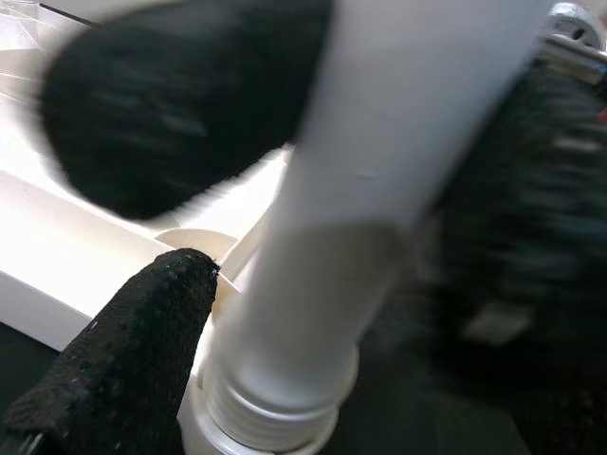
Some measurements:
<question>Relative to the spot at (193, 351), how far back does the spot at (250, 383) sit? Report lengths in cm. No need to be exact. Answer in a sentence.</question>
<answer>The front-to-back separation from the spot at (193, 351) back to the spot at (250, 383) is 3 centimeters.</answer>
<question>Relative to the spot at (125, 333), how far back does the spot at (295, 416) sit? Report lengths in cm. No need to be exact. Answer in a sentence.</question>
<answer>The front-to-back separation from the spot at (125, 333) back to the spot at (295, 416) is 6 centimeters.</answer>
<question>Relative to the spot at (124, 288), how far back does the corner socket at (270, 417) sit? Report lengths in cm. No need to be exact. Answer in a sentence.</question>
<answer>The front-to-back separation from the spot at (124, 288) back to the corner socket at (270, 417) is 5 centimeters.</answer>
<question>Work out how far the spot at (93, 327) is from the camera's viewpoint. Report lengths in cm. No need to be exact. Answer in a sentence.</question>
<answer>The scene depth at the spot at (93, 327) is 6 centimeters.</answer>
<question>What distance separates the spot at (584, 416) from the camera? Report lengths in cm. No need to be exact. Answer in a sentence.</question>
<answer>Measured from the camera, the spot at (584, 416) is 6 centimeters away.</answer>
